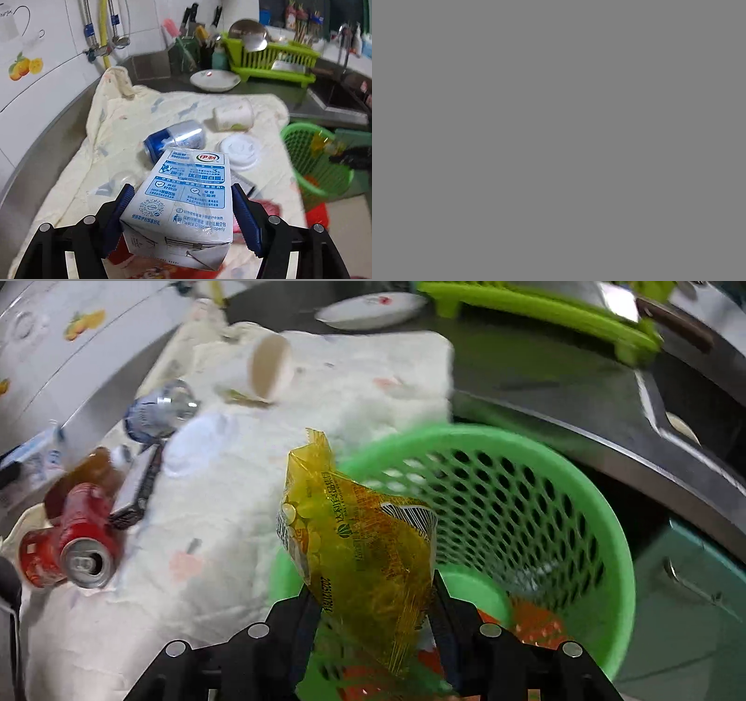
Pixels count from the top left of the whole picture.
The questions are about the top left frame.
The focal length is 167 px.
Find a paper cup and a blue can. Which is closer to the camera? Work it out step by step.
Paper cup: pixel (232, 116), depth ≈ 34.7 cm
Blue can: pixel (175, 137), depth ≈ 29.3 cm
Compare the depths: 29.3 < 34.7
Closer: blue can
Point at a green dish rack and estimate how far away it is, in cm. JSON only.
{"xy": [271, 59], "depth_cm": 51.0}
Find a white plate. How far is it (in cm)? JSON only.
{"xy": [215, 81], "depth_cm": 60.4}
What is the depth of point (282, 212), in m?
0.23
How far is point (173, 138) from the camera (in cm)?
29.2
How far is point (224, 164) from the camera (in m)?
0.14
